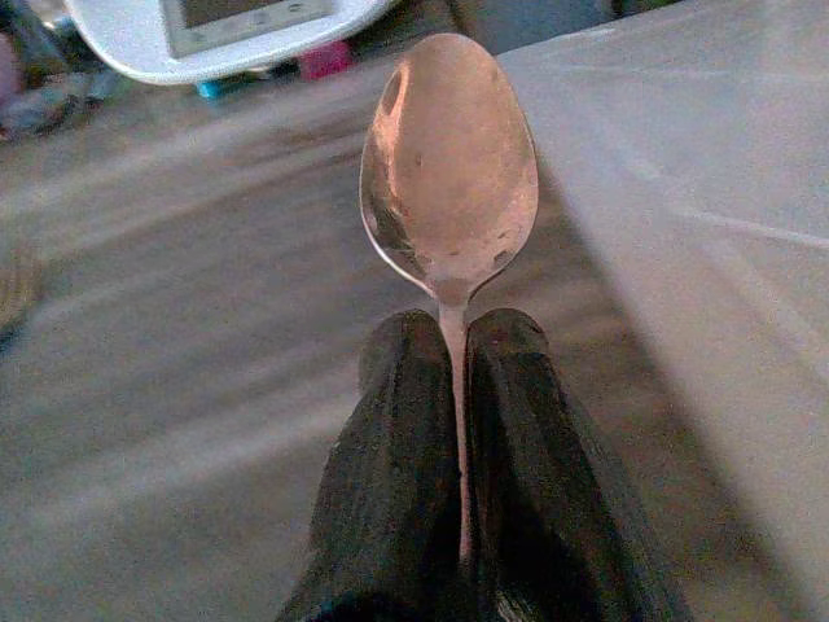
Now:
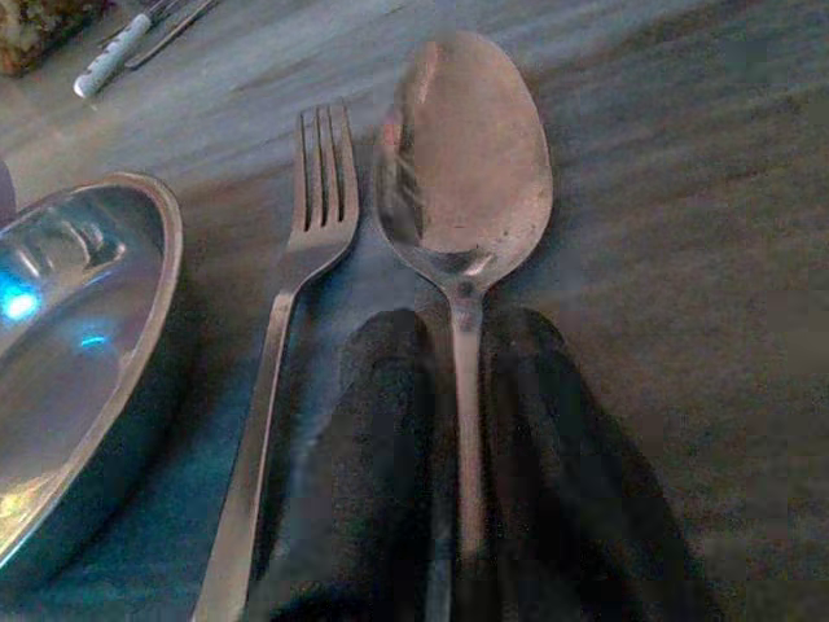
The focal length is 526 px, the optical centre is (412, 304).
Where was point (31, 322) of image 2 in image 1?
out of view
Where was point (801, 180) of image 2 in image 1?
[244, 258]
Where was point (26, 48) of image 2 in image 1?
out of view
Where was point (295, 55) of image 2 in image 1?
[38, 210]
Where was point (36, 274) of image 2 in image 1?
out of view
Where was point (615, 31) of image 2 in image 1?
[211, 197]
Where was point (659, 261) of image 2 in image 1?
[178, 296]
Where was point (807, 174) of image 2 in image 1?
[248, 255]
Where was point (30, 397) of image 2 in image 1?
out of view
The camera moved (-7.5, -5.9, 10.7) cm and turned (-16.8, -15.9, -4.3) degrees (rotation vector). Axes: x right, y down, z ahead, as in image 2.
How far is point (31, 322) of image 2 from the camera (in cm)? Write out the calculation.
Same point in image 1: out of view, so can't triangulate
Depth ≈ 16.9 cm
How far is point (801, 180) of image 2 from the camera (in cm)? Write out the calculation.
Same point in image 1: (244, 258)
Lens distortion: small
With the camera's turn undone = (244, 258) rotated by (16.8, 15.9, 4.3) degrees = (400, 92)
Parallax in x = 400 − 801 = -401 px
Pixels from centre = 400 − 412 = -12 px
Depth = (focal length × move right − pixels from centre × move ahead) / parallax = (526 × (-7.5) − (-12) × 10.7) / (-401) = (-3945 − (-128.4)) / (-401) = -3816.6 / (-401) = 9.5 cm
